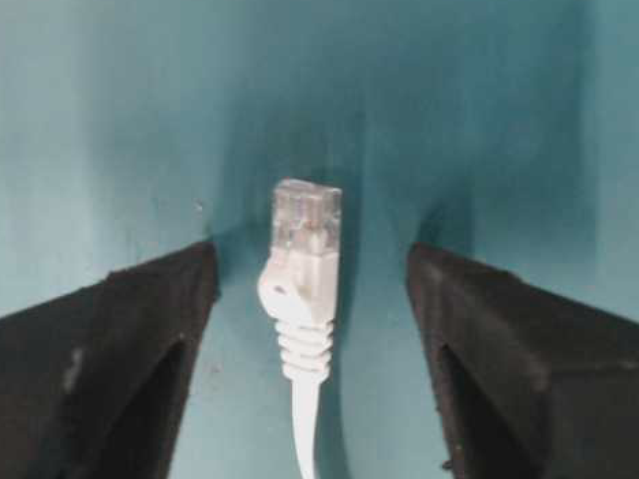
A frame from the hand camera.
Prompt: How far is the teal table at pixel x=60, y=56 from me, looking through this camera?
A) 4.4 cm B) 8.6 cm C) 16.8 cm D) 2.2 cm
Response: C

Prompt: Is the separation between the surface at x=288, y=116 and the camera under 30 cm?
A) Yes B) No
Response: A

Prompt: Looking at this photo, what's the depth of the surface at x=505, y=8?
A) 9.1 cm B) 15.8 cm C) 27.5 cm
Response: B

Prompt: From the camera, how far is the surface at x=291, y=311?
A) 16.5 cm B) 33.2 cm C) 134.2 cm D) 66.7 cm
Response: A

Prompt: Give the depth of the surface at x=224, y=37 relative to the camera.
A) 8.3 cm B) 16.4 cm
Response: B

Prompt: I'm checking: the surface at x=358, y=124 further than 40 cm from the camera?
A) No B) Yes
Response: A

